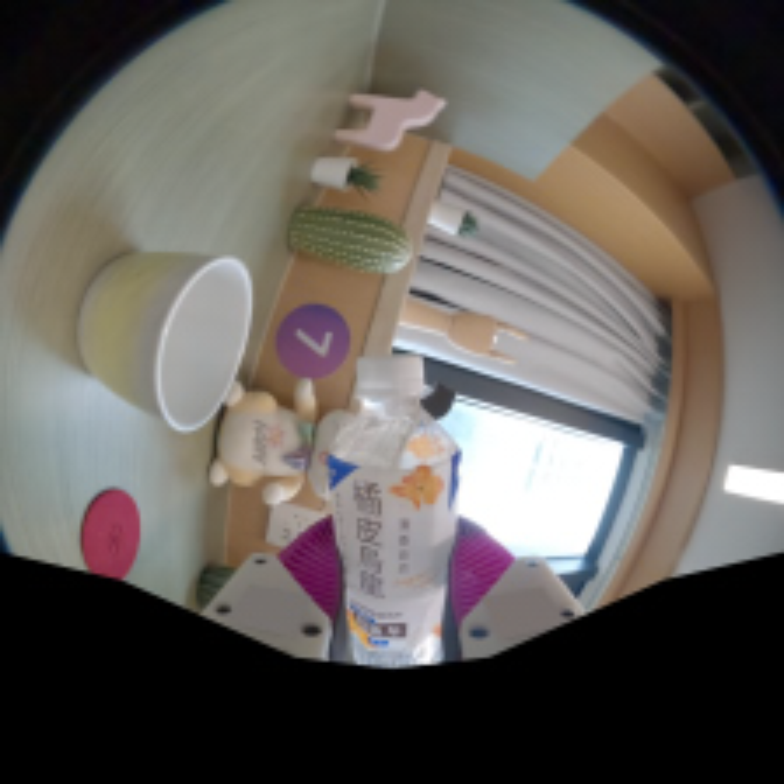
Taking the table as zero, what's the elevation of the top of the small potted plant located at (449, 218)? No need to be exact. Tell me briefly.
It reaches 29cm.
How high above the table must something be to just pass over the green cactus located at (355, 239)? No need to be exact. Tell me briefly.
Its top is 17cm up.
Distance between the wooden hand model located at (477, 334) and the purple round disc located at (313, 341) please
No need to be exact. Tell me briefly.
Close to 33cm.
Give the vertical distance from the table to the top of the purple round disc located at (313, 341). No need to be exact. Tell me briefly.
It reaches 12cm.
